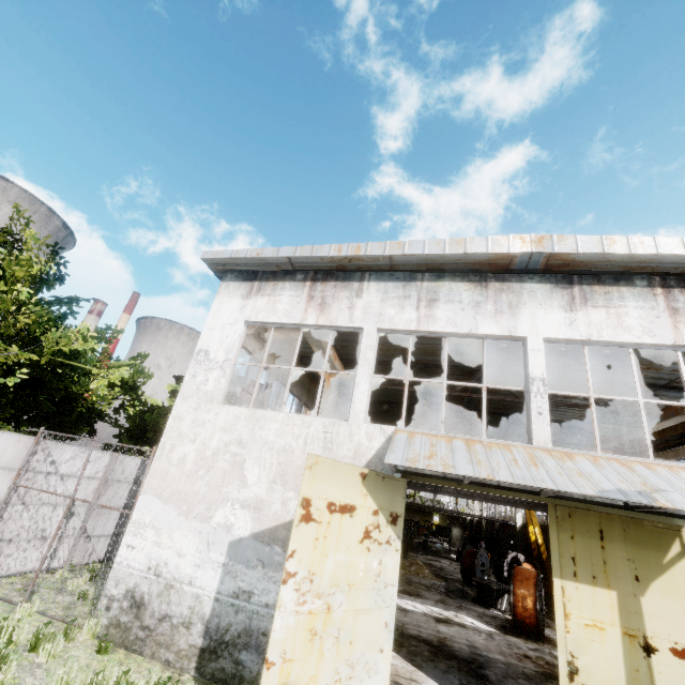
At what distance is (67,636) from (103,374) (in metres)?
10.7

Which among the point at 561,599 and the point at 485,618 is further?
the point at 485,618

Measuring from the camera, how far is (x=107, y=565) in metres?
12.5

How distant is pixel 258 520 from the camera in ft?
25.7

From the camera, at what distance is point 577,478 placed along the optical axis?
5934 mm

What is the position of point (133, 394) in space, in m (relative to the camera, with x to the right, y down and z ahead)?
(-9.47, 2.35, 15.50)

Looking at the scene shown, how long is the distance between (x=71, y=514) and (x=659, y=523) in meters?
16.1

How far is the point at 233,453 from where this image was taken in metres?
8.66

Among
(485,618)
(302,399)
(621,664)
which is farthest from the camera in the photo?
(302,399)

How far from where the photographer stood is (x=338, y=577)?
19.2 feet

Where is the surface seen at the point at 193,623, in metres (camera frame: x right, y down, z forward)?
(-3.14, 5.91, 7.20)

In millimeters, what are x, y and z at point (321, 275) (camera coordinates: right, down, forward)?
(-646, -2071, 10602)

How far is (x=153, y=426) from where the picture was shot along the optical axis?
1578cm

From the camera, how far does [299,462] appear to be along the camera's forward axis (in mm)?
8219

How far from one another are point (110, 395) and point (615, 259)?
19.6 metres

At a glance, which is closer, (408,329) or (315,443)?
(315,443)

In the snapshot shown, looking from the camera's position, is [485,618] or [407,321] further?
[485,618]

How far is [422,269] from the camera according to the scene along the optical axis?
1000 centimetres

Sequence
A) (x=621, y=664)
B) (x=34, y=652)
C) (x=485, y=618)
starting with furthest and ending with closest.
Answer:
(x=485, y=618) > (x=34, y=652) > (x=621, y=664)

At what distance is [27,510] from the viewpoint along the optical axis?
10.2m

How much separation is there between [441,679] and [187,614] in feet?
19.0

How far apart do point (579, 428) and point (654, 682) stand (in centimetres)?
1689

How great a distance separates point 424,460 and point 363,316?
177 inches
